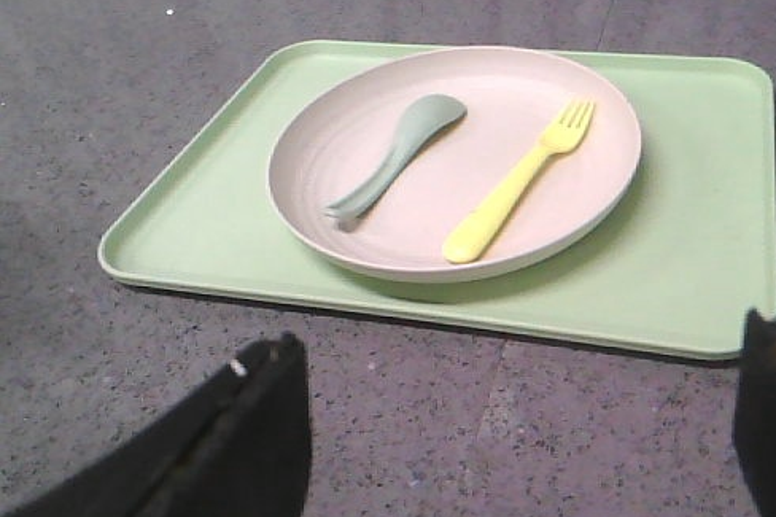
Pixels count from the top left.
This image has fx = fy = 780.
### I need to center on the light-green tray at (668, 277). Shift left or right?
Right

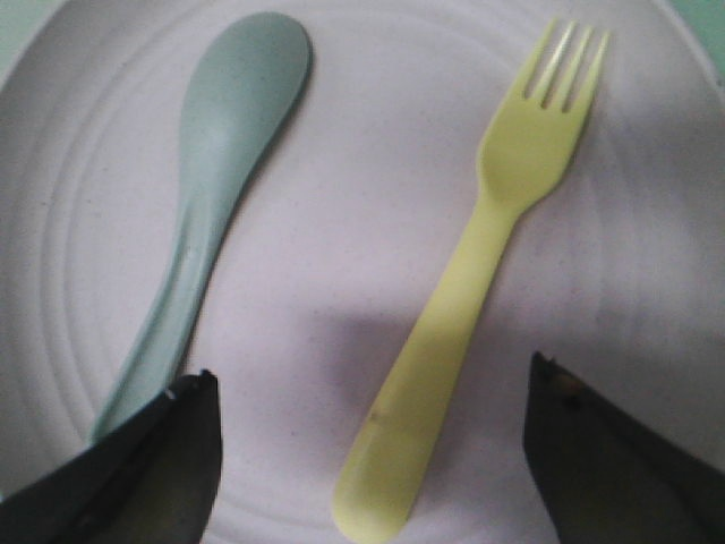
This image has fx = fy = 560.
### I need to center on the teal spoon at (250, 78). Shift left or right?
Left

